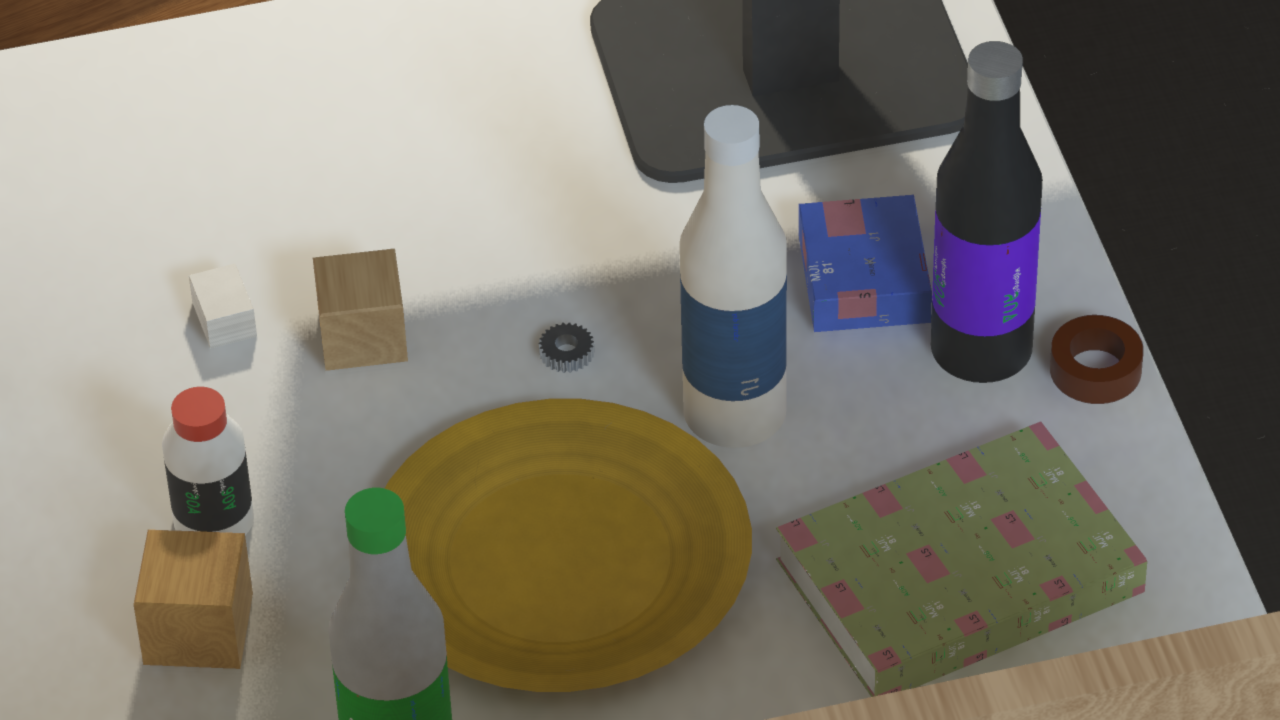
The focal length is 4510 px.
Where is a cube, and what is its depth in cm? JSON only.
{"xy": [360, 309], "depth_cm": 261.7}
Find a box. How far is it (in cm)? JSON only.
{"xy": [864, 263], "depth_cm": 266.2}
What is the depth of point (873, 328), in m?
2.66
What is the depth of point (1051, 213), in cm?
272.5
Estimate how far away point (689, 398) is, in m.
2.59
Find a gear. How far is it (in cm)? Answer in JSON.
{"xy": [565, 338], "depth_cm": 265.7}
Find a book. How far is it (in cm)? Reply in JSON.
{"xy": [960, 561], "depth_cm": 250.4}
